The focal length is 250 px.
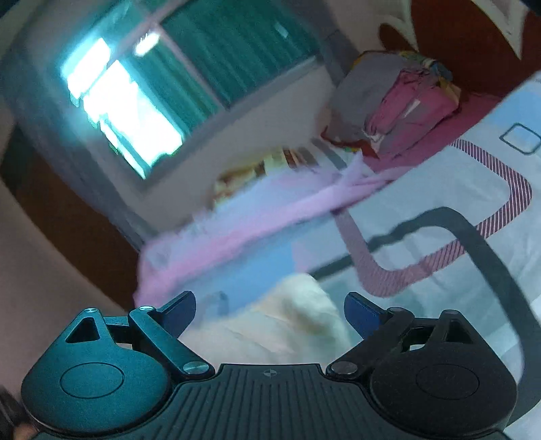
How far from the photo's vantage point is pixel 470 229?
0.688 feet

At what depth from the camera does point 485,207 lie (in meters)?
0.21

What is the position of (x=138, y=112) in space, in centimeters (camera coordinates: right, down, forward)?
(-91.9, -81.6, 139.1)

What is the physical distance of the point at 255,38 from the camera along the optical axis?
122.5 centimetres

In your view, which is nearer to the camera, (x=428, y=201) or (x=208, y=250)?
(x=428, y=201)

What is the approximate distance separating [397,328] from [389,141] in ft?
3.19

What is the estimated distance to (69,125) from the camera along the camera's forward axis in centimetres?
122.9

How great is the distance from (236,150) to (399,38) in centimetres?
124.5

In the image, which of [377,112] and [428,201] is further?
[377,112]

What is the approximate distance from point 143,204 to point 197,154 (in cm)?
55.5

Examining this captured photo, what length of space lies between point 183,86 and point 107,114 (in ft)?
2.00

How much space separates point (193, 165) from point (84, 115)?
946mm

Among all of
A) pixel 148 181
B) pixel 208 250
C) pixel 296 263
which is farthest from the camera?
pixel 148 181

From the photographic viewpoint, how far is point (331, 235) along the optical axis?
349 millimetres

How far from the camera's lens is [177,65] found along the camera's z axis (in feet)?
4.16

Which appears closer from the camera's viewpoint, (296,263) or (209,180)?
(296,263)

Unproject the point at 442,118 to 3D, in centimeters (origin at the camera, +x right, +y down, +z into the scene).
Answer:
(64.7, -43.3, 72.3)

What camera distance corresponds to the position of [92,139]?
1348mm

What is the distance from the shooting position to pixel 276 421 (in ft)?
0.13

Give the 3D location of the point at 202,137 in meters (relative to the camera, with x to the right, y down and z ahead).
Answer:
(-0.457, -0.616, 1.507)

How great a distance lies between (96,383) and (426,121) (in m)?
1.07

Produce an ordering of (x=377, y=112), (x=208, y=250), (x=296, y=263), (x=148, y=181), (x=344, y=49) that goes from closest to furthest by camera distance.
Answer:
1. (x=296, y=263)
2. (x=208, y=250)
3. (x=377, y=112)
4. (x=344, y=49)
5. (x=148, y=181)

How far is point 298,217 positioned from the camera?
0.47 metres
